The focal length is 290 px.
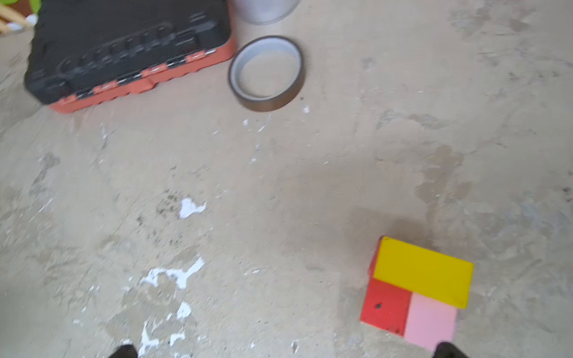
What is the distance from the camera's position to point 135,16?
36.4cm

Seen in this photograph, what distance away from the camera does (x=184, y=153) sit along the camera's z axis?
0.35 m

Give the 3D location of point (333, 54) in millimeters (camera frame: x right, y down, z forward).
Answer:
(55, -136, 355)

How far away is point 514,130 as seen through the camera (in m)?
0.28

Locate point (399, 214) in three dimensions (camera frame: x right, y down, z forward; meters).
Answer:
(0.104, 0.031, 0.272)

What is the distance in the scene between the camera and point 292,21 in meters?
0.39

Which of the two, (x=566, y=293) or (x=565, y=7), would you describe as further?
(x=565, y=7)

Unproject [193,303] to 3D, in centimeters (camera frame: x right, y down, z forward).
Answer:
(-9.0, 11.3, 28.0)

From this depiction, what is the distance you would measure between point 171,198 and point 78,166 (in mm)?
149

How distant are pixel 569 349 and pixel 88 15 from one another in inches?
23.02

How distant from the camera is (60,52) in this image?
0.37 metres

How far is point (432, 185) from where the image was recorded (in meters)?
0.28

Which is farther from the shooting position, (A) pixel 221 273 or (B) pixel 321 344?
(A) pixel 221 273

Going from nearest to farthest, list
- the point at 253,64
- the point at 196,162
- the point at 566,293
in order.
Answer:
the point at 566,293 → the point at 196,162 → the point at 253,64

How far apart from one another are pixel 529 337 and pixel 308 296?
0.17 metres

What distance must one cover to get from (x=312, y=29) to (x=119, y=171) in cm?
28.9

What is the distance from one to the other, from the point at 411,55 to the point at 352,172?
145 mm

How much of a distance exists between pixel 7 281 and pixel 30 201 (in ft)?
0.30

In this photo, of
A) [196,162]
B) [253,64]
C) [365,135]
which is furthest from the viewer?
[253,64]

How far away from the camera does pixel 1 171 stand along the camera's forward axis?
400 millimetres

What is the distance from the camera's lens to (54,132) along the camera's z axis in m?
0.41

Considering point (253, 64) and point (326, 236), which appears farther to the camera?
point (253, 64)

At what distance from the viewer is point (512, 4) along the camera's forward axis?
1.086ft
